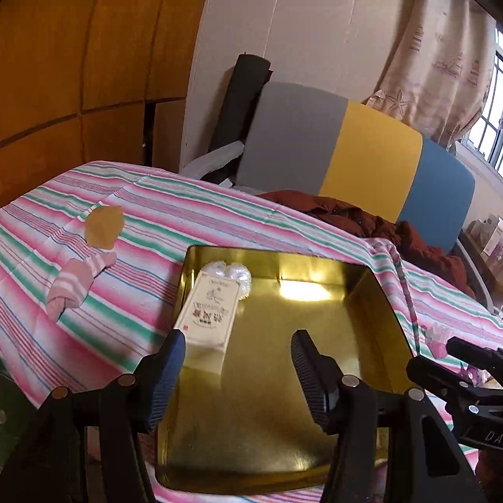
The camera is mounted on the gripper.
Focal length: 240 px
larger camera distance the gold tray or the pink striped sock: pink striped sock
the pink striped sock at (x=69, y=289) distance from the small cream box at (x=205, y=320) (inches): 7
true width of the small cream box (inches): 2
